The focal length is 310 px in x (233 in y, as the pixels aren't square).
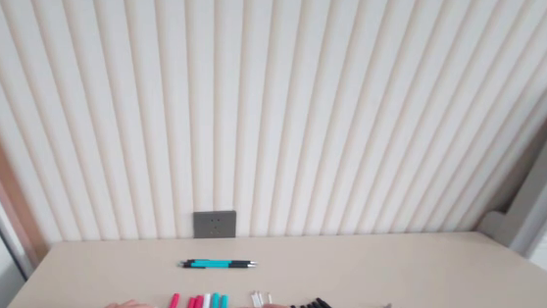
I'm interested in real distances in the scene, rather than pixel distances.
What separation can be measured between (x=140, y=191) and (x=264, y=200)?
0.798 feet

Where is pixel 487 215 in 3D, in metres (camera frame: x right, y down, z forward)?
(0.469, 0.190, 0.788)

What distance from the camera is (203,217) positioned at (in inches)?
23.45

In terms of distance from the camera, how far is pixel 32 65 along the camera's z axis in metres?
0.41

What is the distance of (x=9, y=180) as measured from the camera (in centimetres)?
46.9

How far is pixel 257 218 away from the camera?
63.6 centimetres

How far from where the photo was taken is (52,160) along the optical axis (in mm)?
473

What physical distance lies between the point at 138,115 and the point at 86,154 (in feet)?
0.43

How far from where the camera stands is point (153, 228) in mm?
585

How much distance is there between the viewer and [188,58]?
1.529ft

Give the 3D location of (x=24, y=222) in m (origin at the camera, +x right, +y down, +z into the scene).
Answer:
(-0.485, 0.173, 0.507)

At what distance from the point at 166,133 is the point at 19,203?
0.34 meters

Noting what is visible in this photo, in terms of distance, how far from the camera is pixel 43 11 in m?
0.39

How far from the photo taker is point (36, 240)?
1.769 ft

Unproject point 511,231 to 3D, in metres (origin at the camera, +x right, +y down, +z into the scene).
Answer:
(0.481, 0.221, 0.731)
